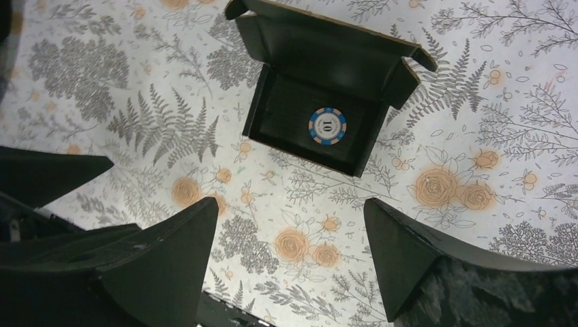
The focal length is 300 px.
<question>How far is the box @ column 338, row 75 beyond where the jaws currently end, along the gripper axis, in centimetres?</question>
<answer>15.4 centimetres</answer>
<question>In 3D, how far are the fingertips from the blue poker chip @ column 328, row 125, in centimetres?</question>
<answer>18.3 centimetres</answer>
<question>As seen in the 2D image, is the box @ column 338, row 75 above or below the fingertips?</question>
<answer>above</answer>
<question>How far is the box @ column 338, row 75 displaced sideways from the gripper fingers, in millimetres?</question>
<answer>43 millimetres to the right</answer>
